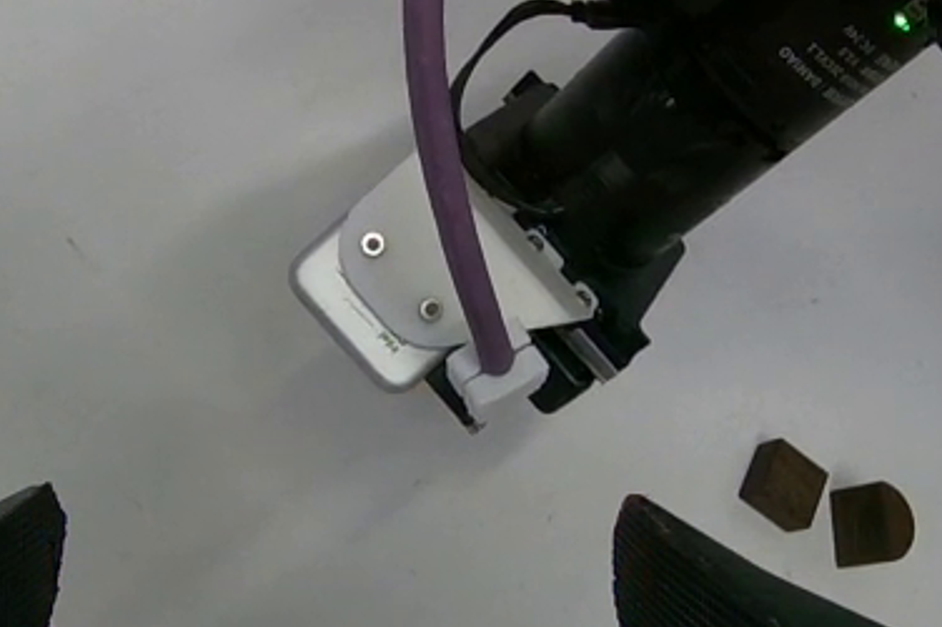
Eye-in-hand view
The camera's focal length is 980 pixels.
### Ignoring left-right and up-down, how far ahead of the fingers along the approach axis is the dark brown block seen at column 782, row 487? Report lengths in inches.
6.3 inches

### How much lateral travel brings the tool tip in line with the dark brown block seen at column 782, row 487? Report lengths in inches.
right 7.2 inches

